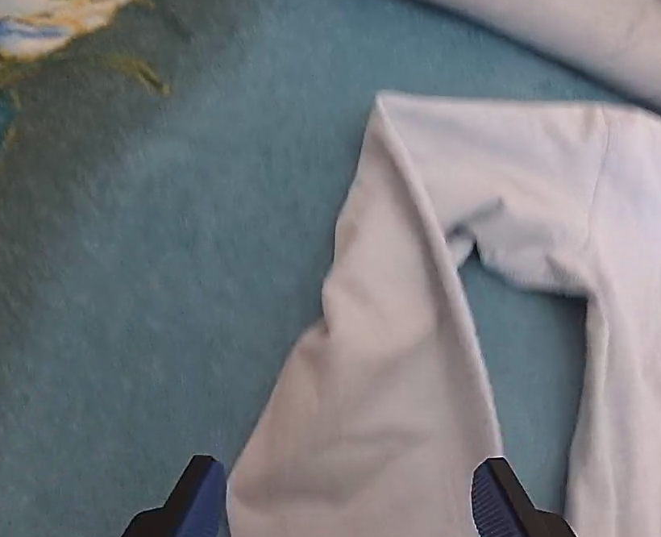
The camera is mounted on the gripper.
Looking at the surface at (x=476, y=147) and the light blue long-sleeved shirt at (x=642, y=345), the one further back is the surface at (x=476, y=147).
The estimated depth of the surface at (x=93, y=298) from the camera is 16.4 cm.
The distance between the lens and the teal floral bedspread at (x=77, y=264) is 16.9 cm.
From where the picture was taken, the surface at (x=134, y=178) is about 19.1 cm away.
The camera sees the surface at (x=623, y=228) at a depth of 20.6 cm.
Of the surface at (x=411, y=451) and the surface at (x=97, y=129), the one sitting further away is the surface at (x=97, y=129).
